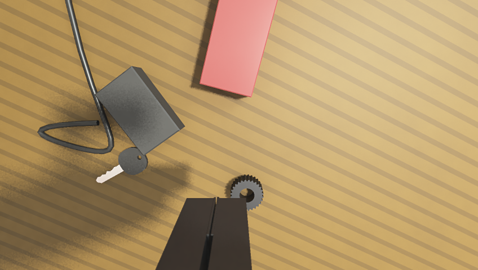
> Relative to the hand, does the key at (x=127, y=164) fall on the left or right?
Pretty sure it's left.
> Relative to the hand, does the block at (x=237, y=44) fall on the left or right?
Pretty sure it's right.
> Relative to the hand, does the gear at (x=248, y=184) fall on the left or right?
Pretty sure it's right.
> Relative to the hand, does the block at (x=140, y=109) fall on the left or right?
Pretty sure it's left.
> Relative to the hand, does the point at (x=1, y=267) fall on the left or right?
Pretty sure it's left.
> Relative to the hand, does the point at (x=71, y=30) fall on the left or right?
Pretty sure it's left.
